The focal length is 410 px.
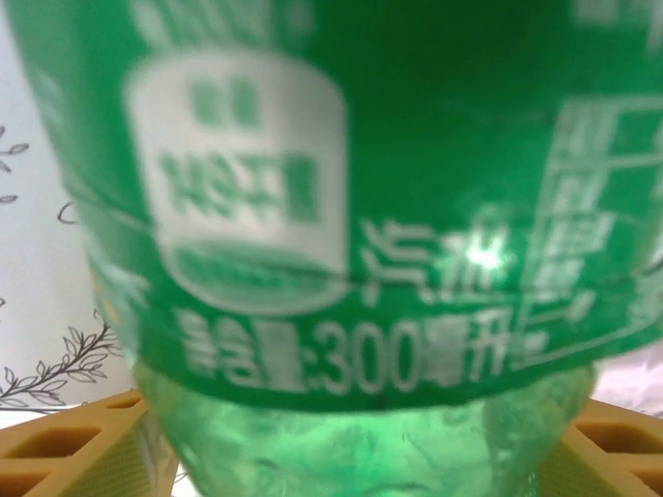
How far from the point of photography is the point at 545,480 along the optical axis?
0.067 m

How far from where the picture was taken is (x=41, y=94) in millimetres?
67

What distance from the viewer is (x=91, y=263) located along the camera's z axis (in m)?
0.084

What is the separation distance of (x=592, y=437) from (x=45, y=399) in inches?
4.57

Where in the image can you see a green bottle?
(394, 206)

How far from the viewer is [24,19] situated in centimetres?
6.1

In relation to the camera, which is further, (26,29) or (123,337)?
(123,337)

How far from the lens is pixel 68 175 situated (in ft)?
0.243

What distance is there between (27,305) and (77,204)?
2.6 centimetres

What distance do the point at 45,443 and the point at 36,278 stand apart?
0.104 feet

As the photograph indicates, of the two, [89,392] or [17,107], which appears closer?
[17,107]

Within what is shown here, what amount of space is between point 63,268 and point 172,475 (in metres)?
0.049

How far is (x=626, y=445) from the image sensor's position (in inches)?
2.69

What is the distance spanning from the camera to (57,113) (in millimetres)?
69

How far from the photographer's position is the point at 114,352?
0.093 m

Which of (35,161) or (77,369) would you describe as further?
(77,369)

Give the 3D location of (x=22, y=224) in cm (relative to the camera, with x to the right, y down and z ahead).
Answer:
(-5.8, -0.5, 7.6)

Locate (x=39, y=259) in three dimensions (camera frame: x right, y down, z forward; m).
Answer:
(-0.057, 0.002, 0.080)
